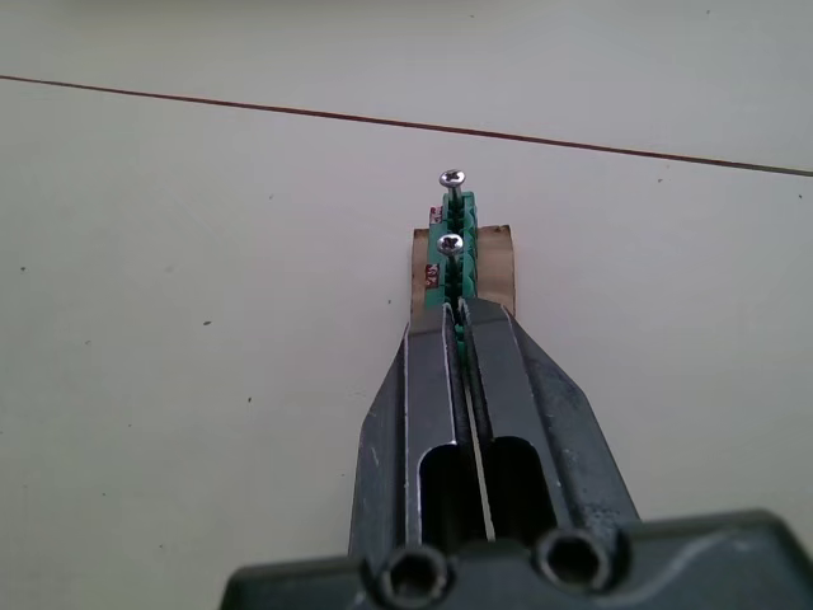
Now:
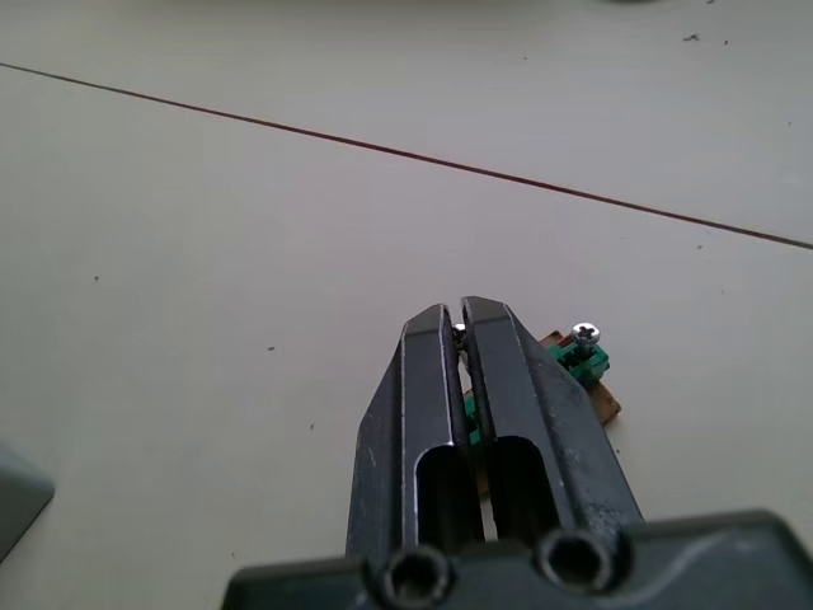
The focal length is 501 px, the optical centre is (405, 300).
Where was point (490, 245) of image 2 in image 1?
hidden
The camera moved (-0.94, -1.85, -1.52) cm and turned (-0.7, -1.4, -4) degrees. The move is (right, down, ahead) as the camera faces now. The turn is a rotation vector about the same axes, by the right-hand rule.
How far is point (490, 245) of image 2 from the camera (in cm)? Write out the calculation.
Match in image 1: hidden, so can't triangulate
Estimated depth ≈ 17.5 cm
